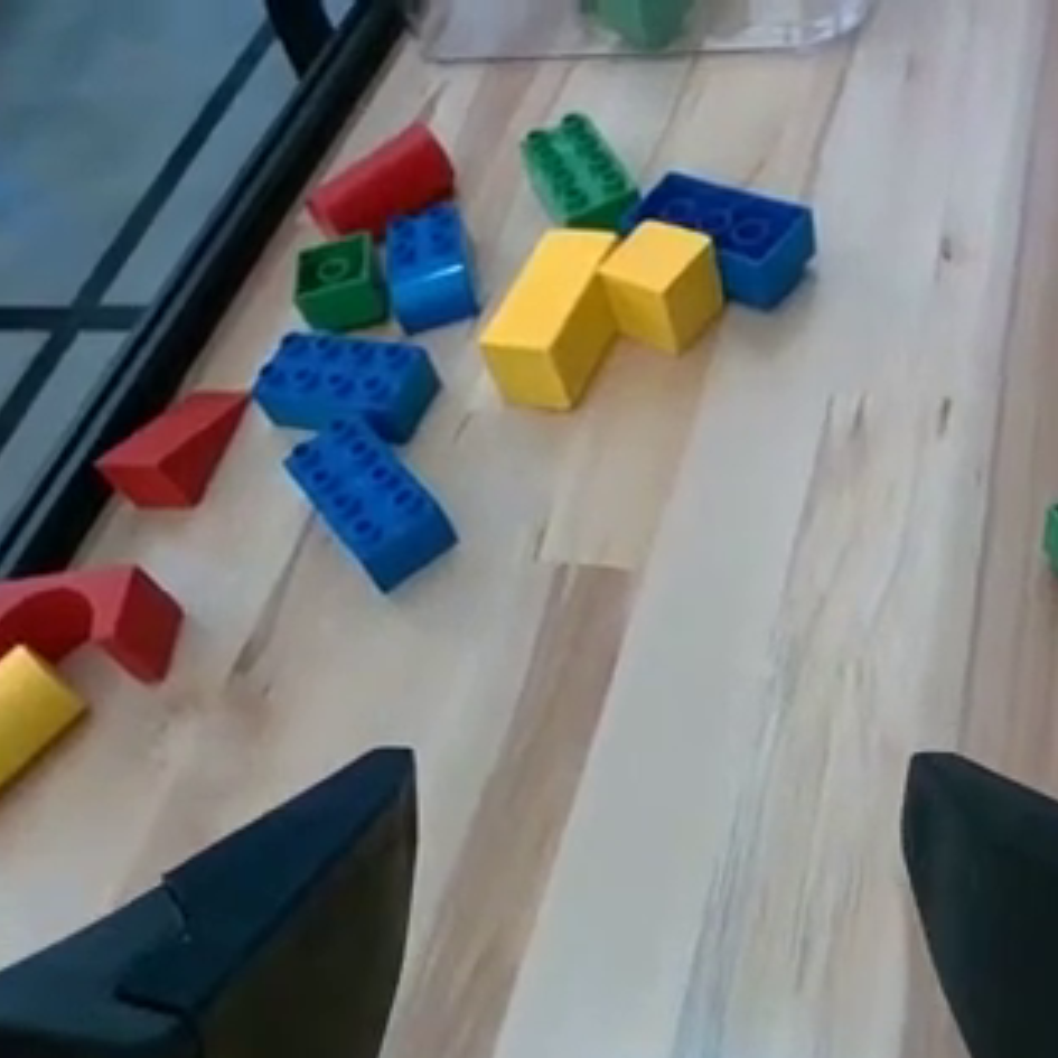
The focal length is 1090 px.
Q1. Asked which side of the blue block seen at x=377, y=508 the yellow oblong block seen at x=5, y=720 is on, which answer would be a lie, left or right?
A1. right

Q2. Where would you grab the yellow oblong block seen at x=5, y=720, its right or left side, to pull it in toward the middle of the image?
A2. right

Q3. If the blue block seen at x=377, y=508 were nudged slightly to the right from the camera's view, would the blue block seen at x=377, y=508 and the red wedge-like block seen at x=162, y=465 end up closer together or further apart?
A3. further apart

Q4. If the photo were read like a map with north at the top, which of the blue block seen at x=377, y=508 or the yellow oblong block seen at x=5, y=720 would be further south?
A4. the yellow oblong block

